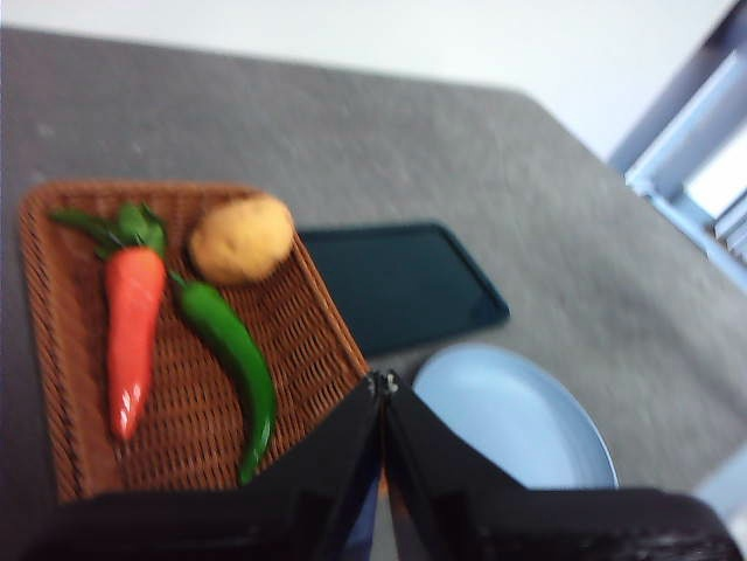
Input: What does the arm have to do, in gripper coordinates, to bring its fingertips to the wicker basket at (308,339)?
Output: 6.0 cm left, 12.0 cm down and 27.3 cm forward
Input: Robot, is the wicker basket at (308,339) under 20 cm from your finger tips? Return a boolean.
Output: false
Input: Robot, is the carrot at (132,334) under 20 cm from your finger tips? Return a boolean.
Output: false
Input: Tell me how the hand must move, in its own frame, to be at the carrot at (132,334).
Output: 17.0 cm left, 8.9 cm down and 22.0 cm forward
